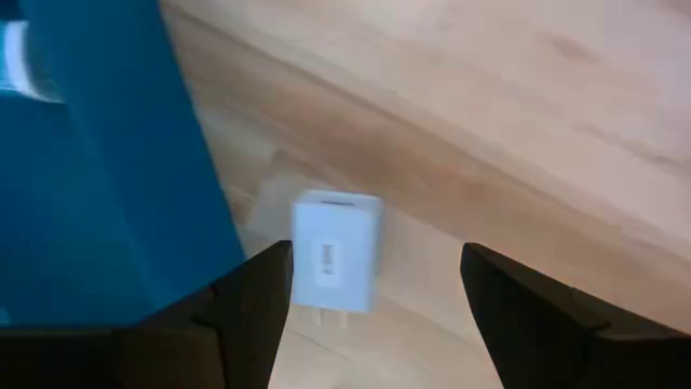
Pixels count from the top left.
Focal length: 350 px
How far back from the lens is the point at (581, 138)? (in m) No need to be exact.
Answer: 0.14 m
How far back from the lens is the point at (610, 59)? (in m) No need to be exact.
Answer: 0.13 m
How far back from the lens is the point at (76, 71)? (in m) No need to be exact.
Answer: 0.10 m
How far back from the lens is the point at (363, 216)? (in m) No need to be exact.
Answer: 0.13 m
